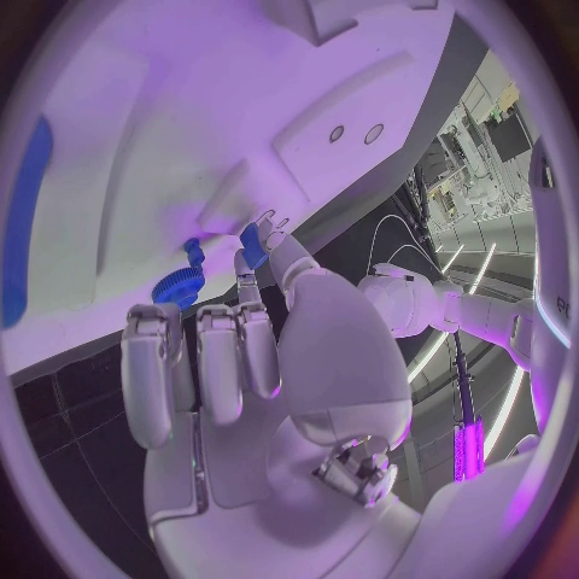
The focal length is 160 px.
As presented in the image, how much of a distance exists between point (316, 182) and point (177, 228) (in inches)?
4.78

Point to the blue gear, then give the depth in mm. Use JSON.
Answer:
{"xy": [179, 286], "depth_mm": 138}

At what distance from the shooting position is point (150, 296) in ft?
0.44

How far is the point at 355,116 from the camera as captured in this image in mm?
79

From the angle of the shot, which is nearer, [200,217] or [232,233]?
[200,217]

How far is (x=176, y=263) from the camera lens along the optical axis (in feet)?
0.41

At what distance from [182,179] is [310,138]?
3.01 inches

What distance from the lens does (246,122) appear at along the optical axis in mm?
62

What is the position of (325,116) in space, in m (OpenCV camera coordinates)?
(0.024, -0.080, 0.072)

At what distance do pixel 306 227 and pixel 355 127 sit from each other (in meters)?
0.19

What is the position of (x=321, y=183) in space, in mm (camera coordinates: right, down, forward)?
(38, -84, 146)

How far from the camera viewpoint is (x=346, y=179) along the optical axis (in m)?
0.17

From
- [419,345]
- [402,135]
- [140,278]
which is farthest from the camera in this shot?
[419,345]

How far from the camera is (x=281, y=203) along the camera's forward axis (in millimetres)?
141

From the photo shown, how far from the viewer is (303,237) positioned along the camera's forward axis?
0.32 m

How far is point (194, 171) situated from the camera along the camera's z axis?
0.224 ft

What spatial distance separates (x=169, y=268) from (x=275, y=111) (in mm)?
127

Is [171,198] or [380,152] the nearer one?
[171,198]
